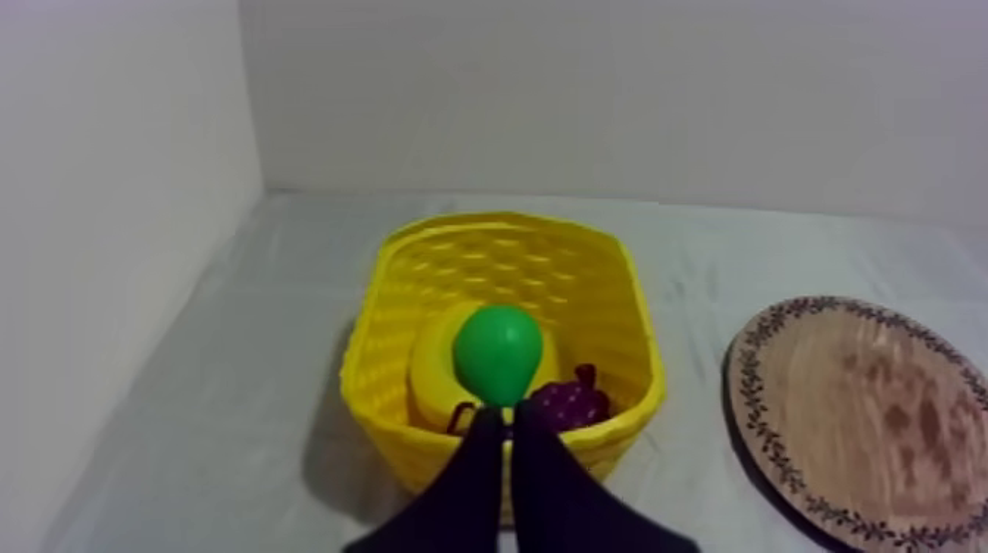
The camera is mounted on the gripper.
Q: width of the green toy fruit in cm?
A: 6.4
